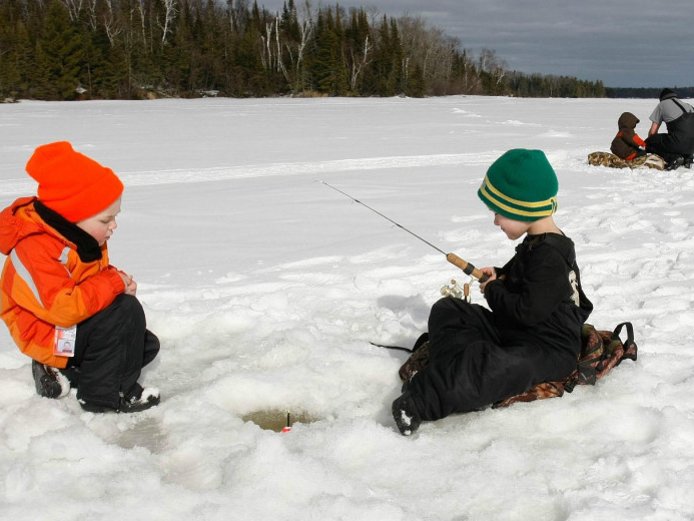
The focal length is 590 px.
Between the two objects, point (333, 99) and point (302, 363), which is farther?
point (333, 99)

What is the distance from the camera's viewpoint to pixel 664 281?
3737 millimetres

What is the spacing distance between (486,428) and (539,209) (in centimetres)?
88

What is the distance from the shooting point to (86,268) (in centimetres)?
242

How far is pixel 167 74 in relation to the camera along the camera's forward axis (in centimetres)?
4205

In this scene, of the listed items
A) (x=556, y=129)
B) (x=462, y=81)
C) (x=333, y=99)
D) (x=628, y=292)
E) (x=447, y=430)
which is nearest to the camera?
(x=447, y=430)

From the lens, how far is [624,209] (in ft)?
18.8

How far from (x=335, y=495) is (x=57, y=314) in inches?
49.0

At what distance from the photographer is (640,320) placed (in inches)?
127

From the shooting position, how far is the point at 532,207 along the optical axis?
7.70 feet

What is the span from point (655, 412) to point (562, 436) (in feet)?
1.25

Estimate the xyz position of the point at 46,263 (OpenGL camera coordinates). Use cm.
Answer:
(-111, -1, -222)

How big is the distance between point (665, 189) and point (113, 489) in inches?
263

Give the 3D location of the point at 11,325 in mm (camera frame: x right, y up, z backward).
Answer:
(-1326, -256, -2369)

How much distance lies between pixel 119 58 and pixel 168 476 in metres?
40.8

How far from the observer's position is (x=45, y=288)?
221cm

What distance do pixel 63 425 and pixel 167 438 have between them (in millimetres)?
392

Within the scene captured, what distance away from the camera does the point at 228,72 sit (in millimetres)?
43207

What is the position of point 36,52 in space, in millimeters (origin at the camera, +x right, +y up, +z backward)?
(-17657, 11822, -34072)

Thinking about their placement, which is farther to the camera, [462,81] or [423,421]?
[462,81]

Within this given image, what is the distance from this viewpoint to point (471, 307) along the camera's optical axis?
2.68 m

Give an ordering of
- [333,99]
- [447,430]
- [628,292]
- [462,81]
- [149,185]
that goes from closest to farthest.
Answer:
[447,430] < [628,292] < [149,185] < [333,99] < [462,81]

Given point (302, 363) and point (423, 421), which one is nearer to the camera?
point (423, 421)
